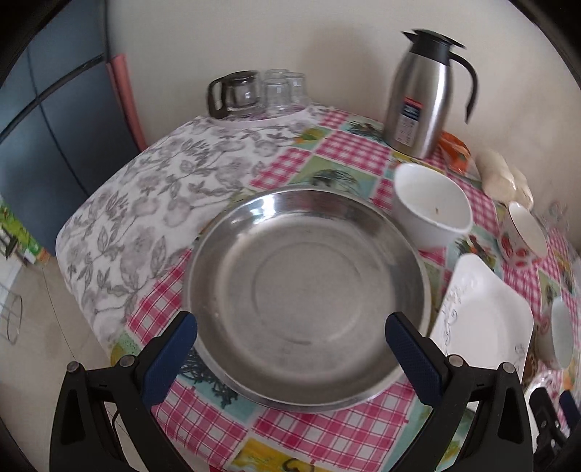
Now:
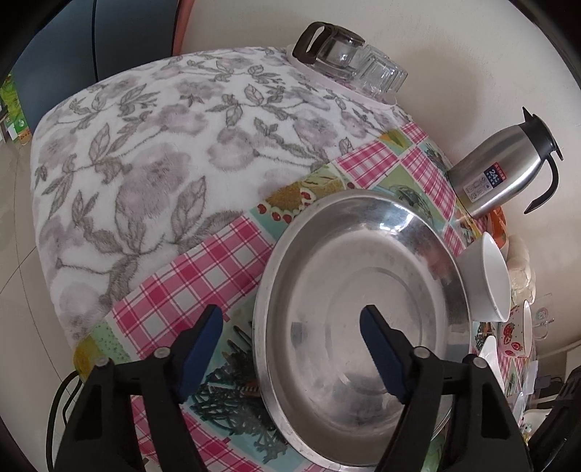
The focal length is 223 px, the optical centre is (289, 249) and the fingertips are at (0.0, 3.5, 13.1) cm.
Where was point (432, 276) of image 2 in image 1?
[358, 229]
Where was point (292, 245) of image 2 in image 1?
[198, 259]
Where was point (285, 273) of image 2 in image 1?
[201, 277]
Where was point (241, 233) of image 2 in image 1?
[188, 258]
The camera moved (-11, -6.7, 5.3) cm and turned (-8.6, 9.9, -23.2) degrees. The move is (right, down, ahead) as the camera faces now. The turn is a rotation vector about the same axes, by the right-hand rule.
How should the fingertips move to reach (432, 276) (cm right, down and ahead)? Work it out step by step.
Match in image 1: (358, 229)
Lens distortion: too large to triangulate
Depth ≈ 21.0 cm
Right of the camera ≈ 15.9 cm
Down from the camera ≈ 3.0 cm
From the fingertips = (right, down, depth) - fingertips = (15.9, 3.0, 21.0) - (0.0, 3.5, 13.1) = (15.9, -0.5, 7.9) cm
Between the fingers? no
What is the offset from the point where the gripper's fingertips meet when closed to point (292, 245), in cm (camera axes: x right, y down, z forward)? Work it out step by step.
Match in image 1: (198, 259)
Lens distortion: small
Corrected for the turn = (198, 259) rotated by (8.6, -9.9, 23.2) degrees = (159, 176)
Shift in x = 159 - 292 = -133 px
Pixels from centre = 159 - 289 = -130 px
Depth = (focal length · move right - pixels from centre · move ahead) / shift = (223 · (-11) - (-130) · 5.3) / (-133) = (-2453 - (-689)) / (-133) = -1764 / (-133) = 13.3 cm
Right of the camera = (x - centre x) · depth / focal length = (292 - 289) · 13.3 / 223 = 0.2 cm
Down from the camera = (y - centre y) · depth / focal length = (245 - 249) · 13.3 / 223 = -0.2 cm
From the fingertips = (right, down, depth) - fingertips = (0.2, -0.2, 13.3) - (0.0, 3.5, 13.1) = (0.2, -3.7, 0.2) cm
Between the fingers? no
